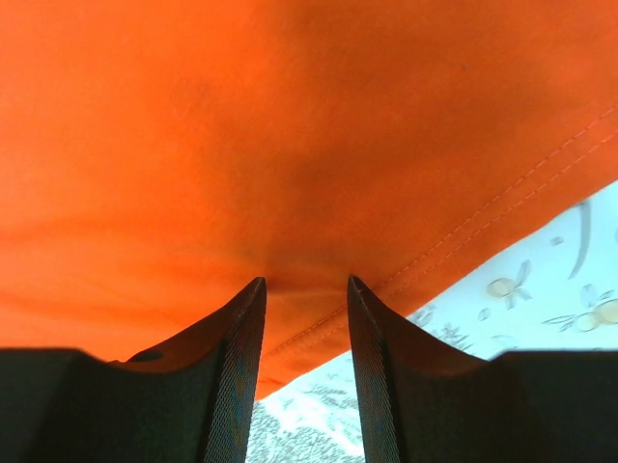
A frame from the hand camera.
The distance between the lens and the surface at (x=139, y=64) is 11.2 cm.
The distance between the lens and the surface at (x=332, y=384) is 18.9 cm.
Of the surface at (x=96, y=187) and the surface at (x=561, y=179), the one farther from the camera is the surface at (x=96, y=187).
The image puts the surface at (x=411, y=303) at a depth of 14.5 cm.
From the look of it, the surface at (x=452, y=242) is 13.0 cm from the camera.
The distance from the surface at (x=332, y=384) to the surface at (x=411, y=303) is 7.1 cm.
The z-distance from the camera to the surface at (x=135, y=104) is 12.0 cm.
